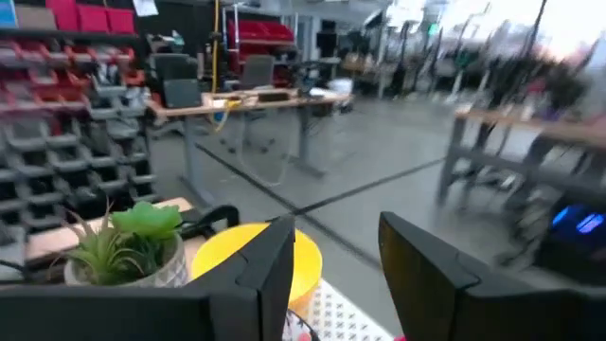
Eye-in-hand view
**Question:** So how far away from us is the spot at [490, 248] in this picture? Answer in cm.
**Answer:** 204.3 centimetres

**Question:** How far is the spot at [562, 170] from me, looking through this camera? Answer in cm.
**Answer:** 192.2 centimetres

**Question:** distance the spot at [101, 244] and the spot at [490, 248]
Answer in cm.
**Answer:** 228.8 centimetres

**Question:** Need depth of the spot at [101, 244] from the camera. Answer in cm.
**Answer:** 34.3 centimetres

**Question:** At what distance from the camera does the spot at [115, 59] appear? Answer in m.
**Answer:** 1.854 metres

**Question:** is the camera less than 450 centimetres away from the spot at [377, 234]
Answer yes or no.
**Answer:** yes

